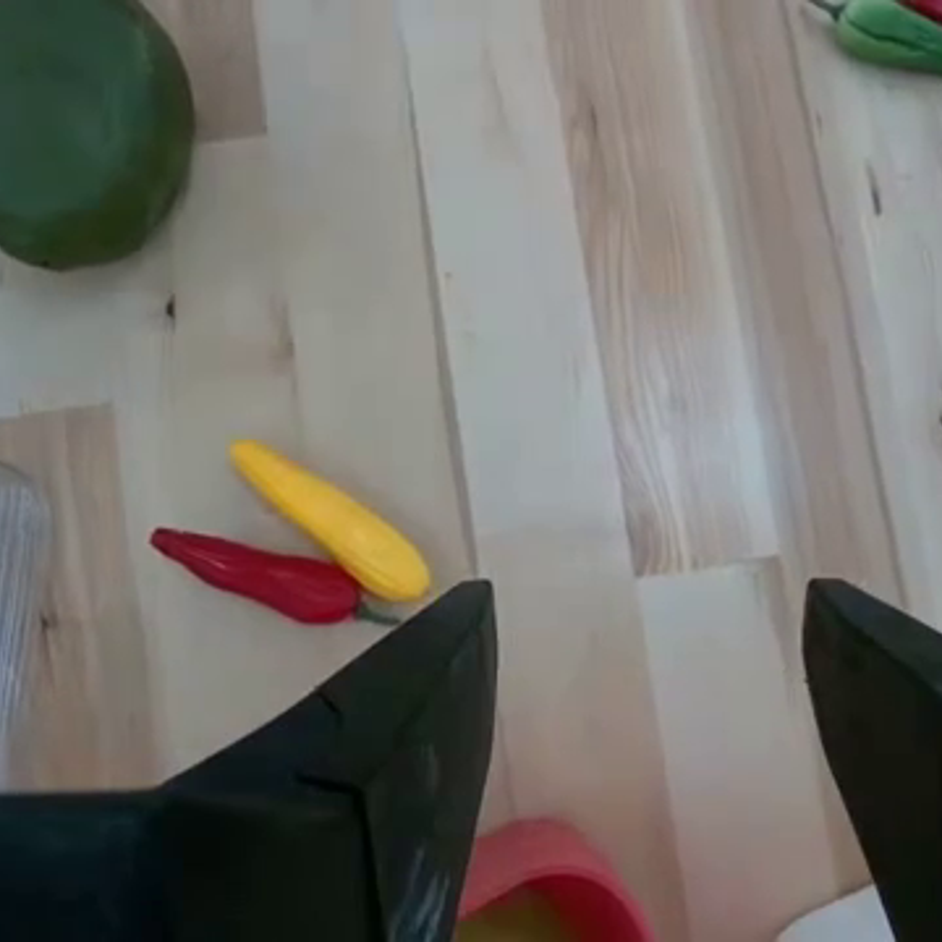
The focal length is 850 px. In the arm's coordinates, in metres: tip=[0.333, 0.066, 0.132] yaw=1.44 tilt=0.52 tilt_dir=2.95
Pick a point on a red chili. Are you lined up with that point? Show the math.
Red chili: at (294, 584)
Spot straight below the gripper: (593, 621)
Error right in the picture ~ -0.082 m
Error up in the picture ~ 0.009 m
Picture right, in the arm's axes = (cos(yaw), sin(yaw)) = (cos(1.44), sin(1.44)) = (0.130, 0.991)
Picture up, in the arm's axes = (-sin(yaw), cos(yaw)) = (-0.991, 0.130)
Move = error right * picture right + error up * picture up = -0.082 * (0.130, 0.991) + 0.009 * (-0.991, 0.130) = (-0.020, -0.080) m
Target = tip + move = (0.333, 0.066) + (-0.020, -0.080) = (0.313, -0.014) m
Distance to move = sqrt((-0.020)**2 + (-0.080)**2) = 0.082 m
Lined up (within 0.02 m)? 0.082 >= 0.02, so no
